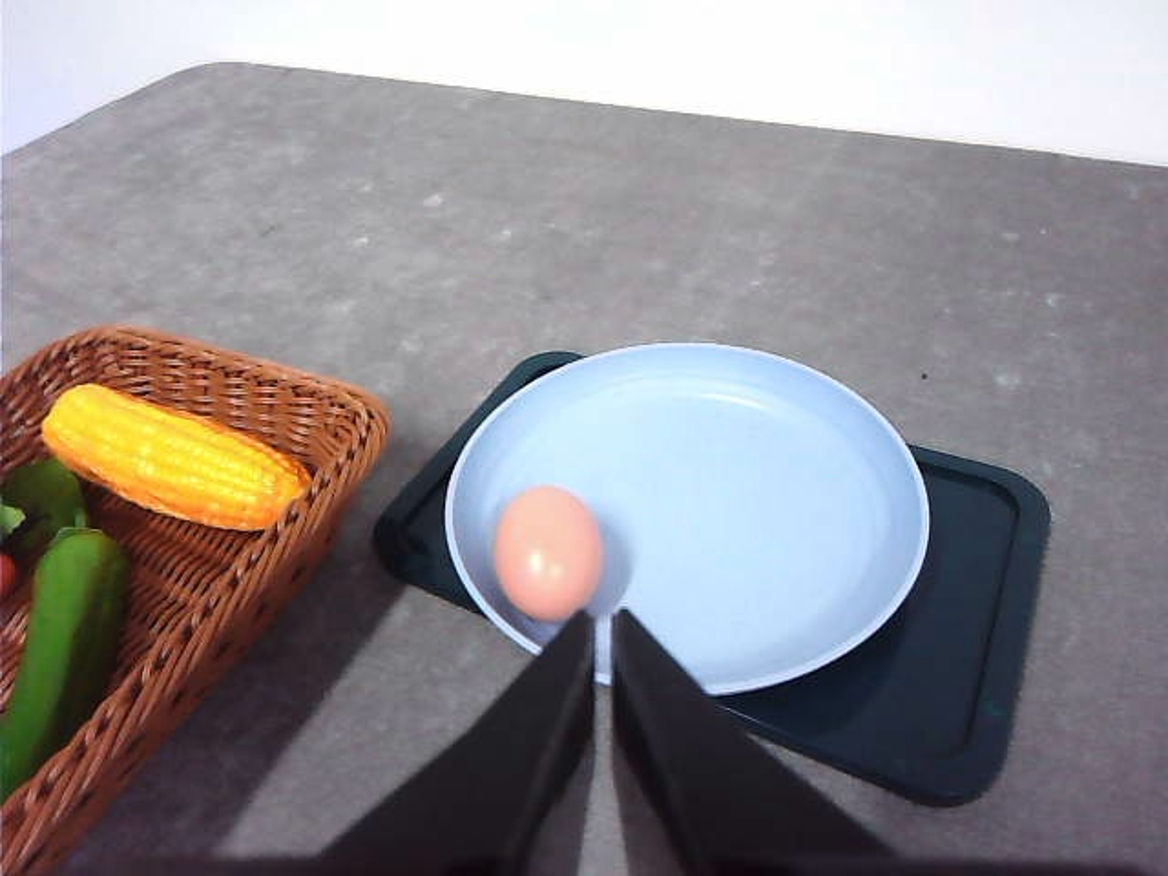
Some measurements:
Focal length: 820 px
I'm curious how wide the egg @ 550,548 is. In centimetres, please.
About 4.2 centimeters

the depth at the egg @ 550,548? In centimetres, please.
About 31.1 centimeters

At what distance from the camera does the plate @ 756,500 appear? In centimetres, please.
About 36.9 centimeters

